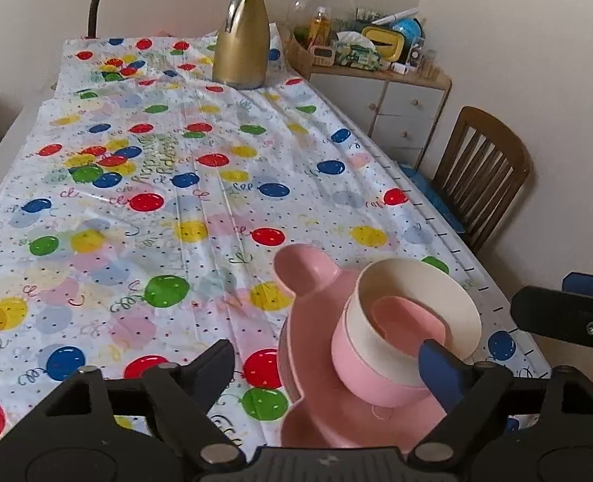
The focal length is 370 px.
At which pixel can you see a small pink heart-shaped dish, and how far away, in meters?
[405,318], 0.313 meters

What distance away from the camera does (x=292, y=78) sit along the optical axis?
3.034 feet

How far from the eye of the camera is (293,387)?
27.8cm

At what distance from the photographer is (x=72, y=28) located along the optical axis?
88.9 centimetres

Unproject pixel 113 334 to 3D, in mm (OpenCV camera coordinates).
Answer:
(-188, 92, 331)

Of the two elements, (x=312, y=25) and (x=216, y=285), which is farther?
(x=312, y=25)

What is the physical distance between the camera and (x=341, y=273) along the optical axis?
378 millimetres

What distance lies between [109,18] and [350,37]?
81.6 centimetres

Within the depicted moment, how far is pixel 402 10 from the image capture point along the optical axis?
50.81 inches

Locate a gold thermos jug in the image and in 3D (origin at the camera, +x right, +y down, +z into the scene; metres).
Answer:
(241, 44), at (-0.141, -0.474, 0.788)

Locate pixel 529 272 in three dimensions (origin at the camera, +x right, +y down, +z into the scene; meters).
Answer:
(0.789, 0.101, 1.058)

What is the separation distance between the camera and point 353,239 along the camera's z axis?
19.74 inches

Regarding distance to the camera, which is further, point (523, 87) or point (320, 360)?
point (523, 87)

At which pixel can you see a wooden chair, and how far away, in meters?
(482, 167), 1.151 meters

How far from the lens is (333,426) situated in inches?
10.37

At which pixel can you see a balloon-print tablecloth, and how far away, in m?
[136,177], 0.527 m

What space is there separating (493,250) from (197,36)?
130.5 cm

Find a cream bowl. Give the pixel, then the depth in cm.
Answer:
(459, 318), 29.2 cm

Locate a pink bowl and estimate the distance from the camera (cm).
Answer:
(366,367), 26.4 cm

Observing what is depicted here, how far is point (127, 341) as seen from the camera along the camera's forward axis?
12.93 inches

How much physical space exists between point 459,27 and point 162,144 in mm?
1203

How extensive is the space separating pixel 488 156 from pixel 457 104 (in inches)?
10.33

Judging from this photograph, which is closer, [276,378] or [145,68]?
[276,378]
